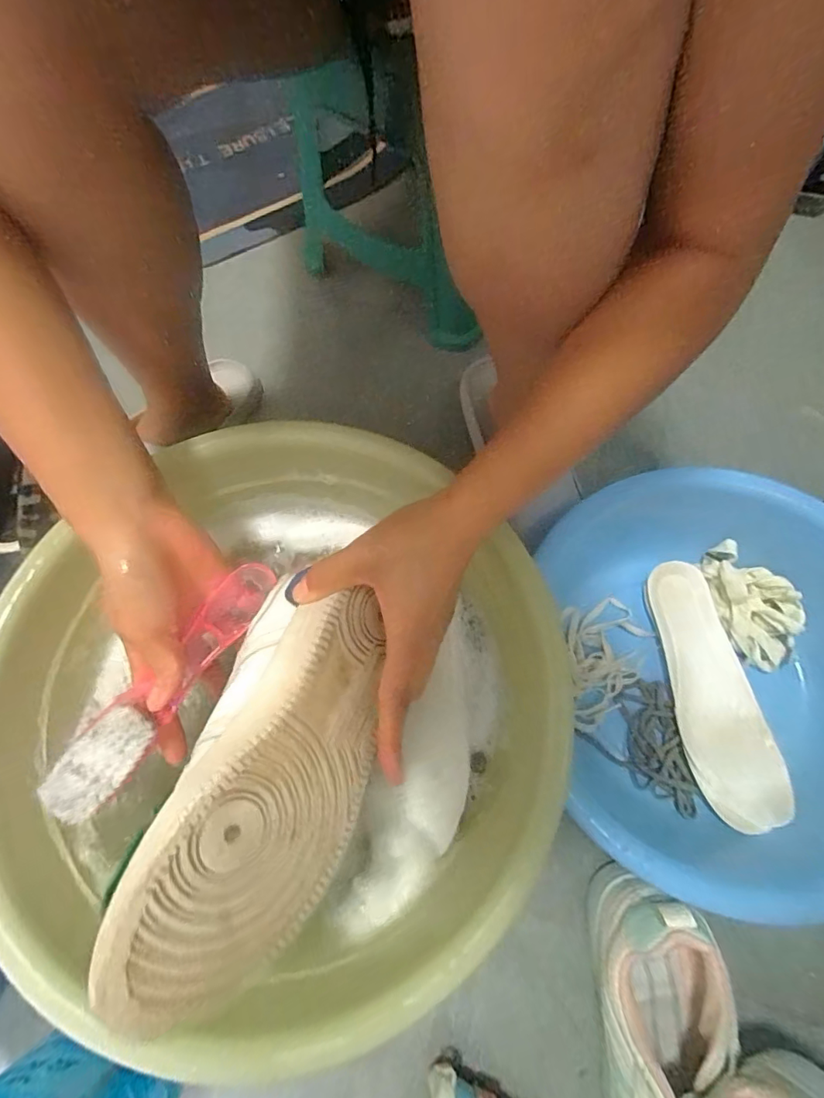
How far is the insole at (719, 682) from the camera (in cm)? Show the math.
Opposite edges: (652, 570), (767, 833)
True span across the line of sight ≈ 26.5 cm
Apparent span = √((767 − 652)² + (833 − 570)²) = 287 px
Focal length ≈ 500 px
Distance from the camera = focal length × true span ÷ apparent span = 500 × 26.5 ÷ 287 = 46.2 cm
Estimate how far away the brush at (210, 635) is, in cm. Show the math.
Opposite edges: (256, 562), (52, 817)
True span across the line of sight ≈ 21.2 cm
Apparent span = √((256 − 52)² + (817 − 562)²) = 327 px
Distance from the camera = focal length × true span ÷ apparent span = 500 × 21.2 ÷ 327 = 32.4 cm
